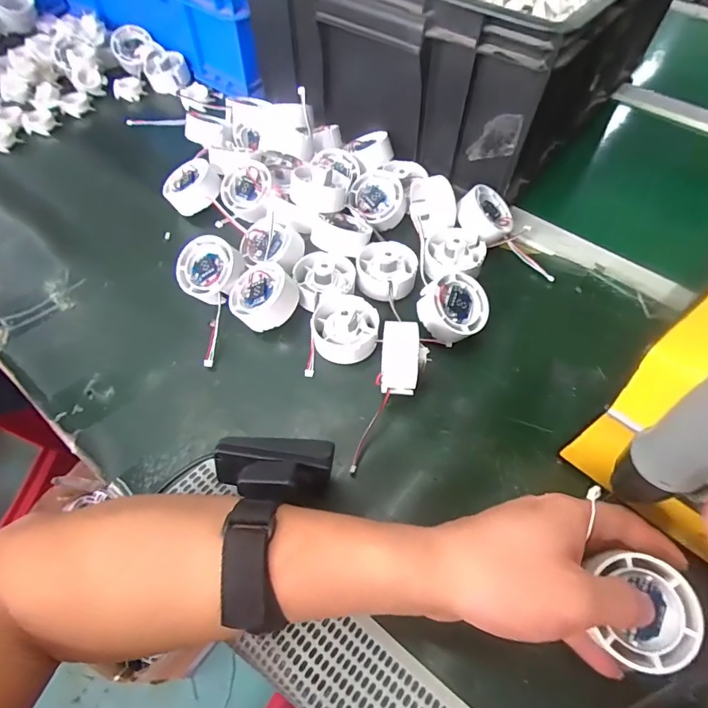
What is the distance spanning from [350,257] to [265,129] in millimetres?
188

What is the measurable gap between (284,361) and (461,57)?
318 mm

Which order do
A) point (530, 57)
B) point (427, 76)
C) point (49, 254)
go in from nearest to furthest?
point (530, 57), point (427, 76), point (49, 254)

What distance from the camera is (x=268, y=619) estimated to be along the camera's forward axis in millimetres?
216

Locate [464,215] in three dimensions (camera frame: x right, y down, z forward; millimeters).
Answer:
(104, -131, 419)

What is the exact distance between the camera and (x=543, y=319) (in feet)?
1.318

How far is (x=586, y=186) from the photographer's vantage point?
831 mm

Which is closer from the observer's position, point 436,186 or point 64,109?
point 436,186

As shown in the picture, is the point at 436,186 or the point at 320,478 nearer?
the point at 320,478

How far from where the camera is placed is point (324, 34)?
445 millimetres

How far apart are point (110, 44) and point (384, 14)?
0.437 metres

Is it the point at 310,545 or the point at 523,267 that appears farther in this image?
the point at 523,267

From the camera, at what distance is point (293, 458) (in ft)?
0.840

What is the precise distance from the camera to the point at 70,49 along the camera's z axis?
0.579 meters

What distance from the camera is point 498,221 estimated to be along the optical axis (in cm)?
42.8

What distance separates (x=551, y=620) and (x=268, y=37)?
0.588 metres

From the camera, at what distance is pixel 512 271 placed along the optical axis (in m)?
0.417

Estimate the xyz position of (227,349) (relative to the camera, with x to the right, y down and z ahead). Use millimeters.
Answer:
(-105, -3, 368)

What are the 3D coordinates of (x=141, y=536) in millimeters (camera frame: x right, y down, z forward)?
(-110, 95, 228)

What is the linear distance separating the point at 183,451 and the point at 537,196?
0.675 m

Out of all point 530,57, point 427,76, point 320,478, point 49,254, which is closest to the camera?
point 320,478

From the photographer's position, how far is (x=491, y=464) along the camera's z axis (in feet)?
1.012

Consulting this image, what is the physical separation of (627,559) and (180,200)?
466 millimetres
